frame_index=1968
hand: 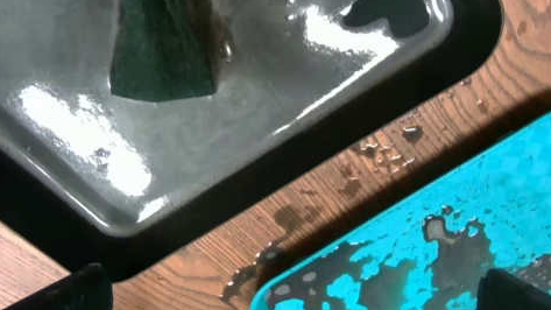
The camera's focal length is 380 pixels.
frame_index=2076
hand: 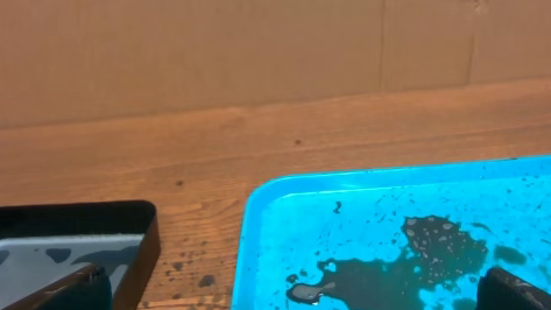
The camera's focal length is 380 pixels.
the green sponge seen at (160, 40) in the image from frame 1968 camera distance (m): 0.174
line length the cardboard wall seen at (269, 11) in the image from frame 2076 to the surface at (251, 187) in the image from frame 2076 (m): 0.276
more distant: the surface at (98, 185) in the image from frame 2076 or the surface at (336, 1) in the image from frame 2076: surface at (336, 1) in the image from frame 2076
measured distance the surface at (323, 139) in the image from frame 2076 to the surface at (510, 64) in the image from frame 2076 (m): 0.349
